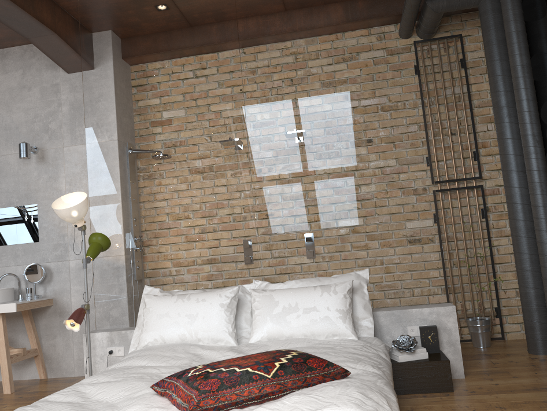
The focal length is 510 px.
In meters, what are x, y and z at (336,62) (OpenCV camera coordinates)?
(0.50, -1.14, 4.10)

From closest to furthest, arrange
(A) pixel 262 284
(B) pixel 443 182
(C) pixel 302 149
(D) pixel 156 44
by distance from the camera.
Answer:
(A) pixel 262 284
(C) pixel 302 149
(D) pixel 156 44
(B) pixel 443 182

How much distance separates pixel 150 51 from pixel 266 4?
3.48 ft

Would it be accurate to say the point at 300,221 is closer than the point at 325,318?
No

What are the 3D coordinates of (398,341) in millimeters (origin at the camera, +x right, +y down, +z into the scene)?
(832, 901, 3426)

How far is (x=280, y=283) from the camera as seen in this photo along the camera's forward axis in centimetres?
372

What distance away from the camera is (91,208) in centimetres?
432

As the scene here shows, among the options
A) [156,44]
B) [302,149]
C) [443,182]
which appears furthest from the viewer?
[443,182]

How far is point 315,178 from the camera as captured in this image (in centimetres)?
405

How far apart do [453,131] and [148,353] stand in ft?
11.1

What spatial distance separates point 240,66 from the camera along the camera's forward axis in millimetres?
4225

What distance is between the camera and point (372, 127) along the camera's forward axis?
4.02 metres

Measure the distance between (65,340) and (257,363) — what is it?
3456mm

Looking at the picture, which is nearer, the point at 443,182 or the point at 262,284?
the point at 262,284

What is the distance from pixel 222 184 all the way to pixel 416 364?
198cm

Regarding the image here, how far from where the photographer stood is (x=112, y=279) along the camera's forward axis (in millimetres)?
4245

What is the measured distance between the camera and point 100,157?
171 inches

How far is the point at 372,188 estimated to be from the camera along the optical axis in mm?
3976

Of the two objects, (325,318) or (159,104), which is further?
(159,104)

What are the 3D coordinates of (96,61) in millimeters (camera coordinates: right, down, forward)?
(-1541, -1250, 4435)

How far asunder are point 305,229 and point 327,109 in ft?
3.18

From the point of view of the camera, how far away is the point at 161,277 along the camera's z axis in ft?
13.7

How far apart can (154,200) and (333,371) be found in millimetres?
2506
